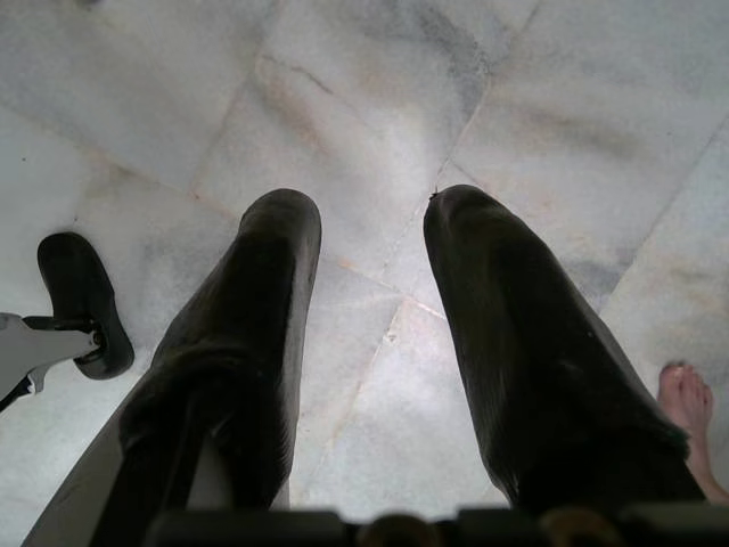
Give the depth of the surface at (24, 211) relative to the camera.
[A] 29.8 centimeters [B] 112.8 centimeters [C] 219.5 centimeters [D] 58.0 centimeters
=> [D] 58.0 centimeters
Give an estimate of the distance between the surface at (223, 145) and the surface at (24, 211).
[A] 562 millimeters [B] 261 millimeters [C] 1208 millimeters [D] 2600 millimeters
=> [B] 261 millimeters
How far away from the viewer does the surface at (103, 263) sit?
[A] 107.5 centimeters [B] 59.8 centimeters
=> [B] 59.8 centimeters
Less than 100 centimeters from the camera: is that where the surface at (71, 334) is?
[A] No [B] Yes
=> [B] Yes
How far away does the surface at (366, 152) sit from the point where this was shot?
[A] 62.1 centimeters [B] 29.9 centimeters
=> [A] 62.1 centimeters
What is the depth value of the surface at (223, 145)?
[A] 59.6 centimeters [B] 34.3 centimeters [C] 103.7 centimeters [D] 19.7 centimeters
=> [A] 59.6 centimeters
